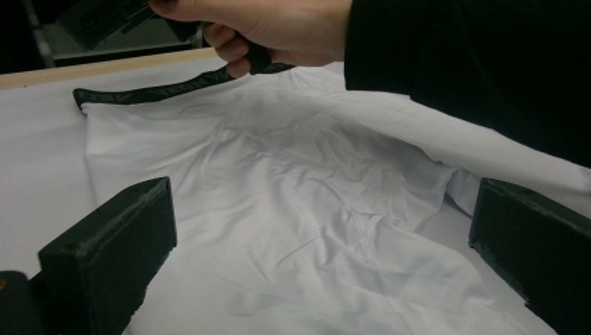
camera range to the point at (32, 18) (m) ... 1.144
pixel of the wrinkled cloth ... (300, 210)
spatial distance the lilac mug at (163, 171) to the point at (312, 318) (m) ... not in frame
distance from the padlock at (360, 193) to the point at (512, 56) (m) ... not in frame
